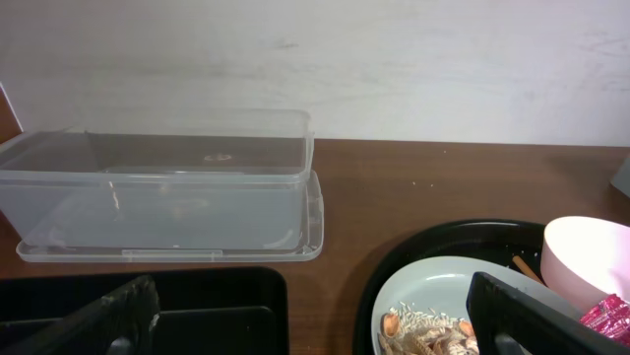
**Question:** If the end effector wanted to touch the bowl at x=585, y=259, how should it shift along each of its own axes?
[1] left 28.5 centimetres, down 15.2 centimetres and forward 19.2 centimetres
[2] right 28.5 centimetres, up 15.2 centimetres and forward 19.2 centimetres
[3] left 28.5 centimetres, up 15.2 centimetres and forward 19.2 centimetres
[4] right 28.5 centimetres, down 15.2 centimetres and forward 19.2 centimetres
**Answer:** [4] right 28.5 centimetres, down 15.2 centimetres and forward 19.2 centimetres

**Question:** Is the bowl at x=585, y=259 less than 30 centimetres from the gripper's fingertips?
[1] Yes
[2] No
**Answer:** [2] No

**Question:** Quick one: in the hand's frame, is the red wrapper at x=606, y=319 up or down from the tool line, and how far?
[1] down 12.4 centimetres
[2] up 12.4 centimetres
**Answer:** [1] down 12.4 centimetres

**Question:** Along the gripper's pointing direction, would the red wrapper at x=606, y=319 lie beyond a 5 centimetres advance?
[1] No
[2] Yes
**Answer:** [2] Yes

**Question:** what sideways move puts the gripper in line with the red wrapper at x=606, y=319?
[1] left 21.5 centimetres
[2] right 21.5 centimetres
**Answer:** [2] right 21.5 centimetres

